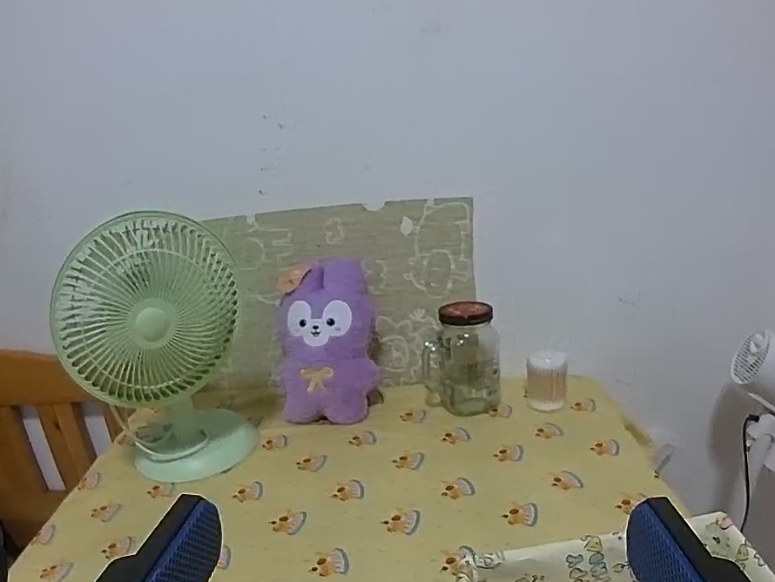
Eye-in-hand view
Q: Tell me which of the purple plush rabbit at pixel (327, 313) and the green desk fan at pixel (144, 305) is more distant from the lens.
A: purple plush rabbit
Q: Would a 200 mm slot accommodate the purple plush rabbit at pixel (327, 313) widthwise? Return a boolean.
A: True
Q: wondering how long the purple plush rabbit at pixel (327, 313) is
[millimetres] Number only.
A: 222
